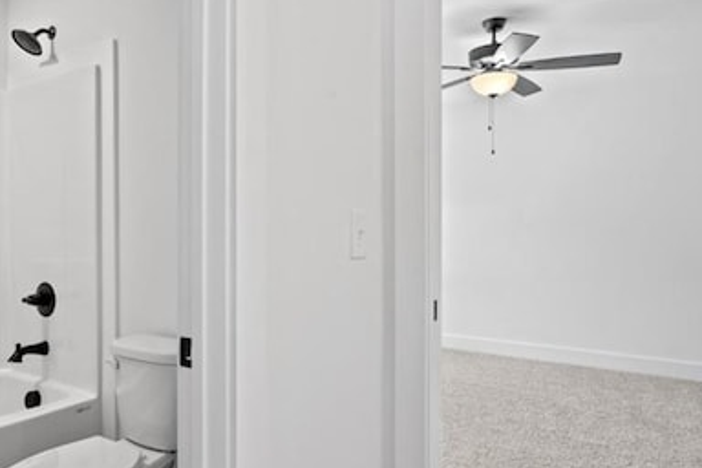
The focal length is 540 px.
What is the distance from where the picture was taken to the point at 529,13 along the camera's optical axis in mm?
3994

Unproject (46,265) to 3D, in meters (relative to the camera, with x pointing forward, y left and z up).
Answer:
(2.20, 1.31, -0.14)

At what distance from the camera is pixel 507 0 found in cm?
374

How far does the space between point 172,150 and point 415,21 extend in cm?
100

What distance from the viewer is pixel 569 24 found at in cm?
415

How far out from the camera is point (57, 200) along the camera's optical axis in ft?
7.18

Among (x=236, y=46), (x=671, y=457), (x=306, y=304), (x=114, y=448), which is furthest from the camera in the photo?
(x=671, y=457)

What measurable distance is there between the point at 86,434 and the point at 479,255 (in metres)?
3.67

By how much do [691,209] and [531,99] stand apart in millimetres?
1403

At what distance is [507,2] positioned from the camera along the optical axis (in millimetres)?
3768

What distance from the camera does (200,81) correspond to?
935mm

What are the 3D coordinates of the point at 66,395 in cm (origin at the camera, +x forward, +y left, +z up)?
(212, 118, -67)

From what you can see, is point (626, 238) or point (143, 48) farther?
point (626, 238)

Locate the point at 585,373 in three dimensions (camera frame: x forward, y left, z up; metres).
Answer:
(4.25, -1.72, -1.04)

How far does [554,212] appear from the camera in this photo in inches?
180

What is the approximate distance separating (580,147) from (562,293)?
1163 millimetres

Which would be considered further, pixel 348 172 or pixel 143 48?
pixel 143 48

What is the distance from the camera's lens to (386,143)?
153 cm

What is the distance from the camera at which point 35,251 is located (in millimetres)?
2210

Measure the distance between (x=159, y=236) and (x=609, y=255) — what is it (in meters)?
3.56

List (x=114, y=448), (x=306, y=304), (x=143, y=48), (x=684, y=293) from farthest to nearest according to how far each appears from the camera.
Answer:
(x=684, y=293) > (x=143, y=48) > (x=114, y=448) > (x=306, y=304)

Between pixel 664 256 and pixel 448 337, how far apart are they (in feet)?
5.95

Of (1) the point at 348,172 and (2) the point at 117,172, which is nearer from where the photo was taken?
(1) the point at 348,172
